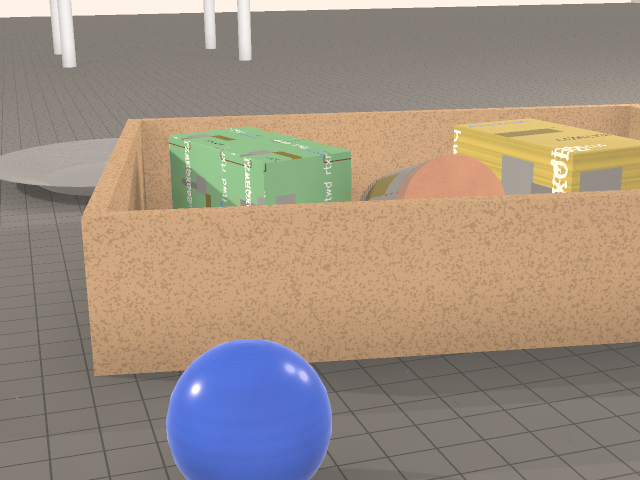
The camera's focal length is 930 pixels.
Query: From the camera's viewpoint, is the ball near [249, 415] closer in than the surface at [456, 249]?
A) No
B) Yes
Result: B
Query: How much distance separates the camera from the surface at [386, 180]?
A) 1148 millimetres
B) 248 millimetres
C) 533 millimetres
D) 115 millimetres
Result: C
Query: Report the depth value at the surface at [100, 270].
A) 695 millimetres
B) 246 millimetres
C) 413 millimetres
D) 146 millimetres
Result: C
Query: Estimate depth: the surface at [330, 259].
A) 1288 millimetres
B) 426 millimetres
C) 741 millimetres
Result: B
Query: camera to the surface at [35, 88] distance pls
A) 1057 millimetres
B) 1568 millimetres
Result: B
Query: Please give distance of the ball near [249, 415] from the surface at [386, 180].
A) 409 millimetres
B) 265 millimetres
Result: B
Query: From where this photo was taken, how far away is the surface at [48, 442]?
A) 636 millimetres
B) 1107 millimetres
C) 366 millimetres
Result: C
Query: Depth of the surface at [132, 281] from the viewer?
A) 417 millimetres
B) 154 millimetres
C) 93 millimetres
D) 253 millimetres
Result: A
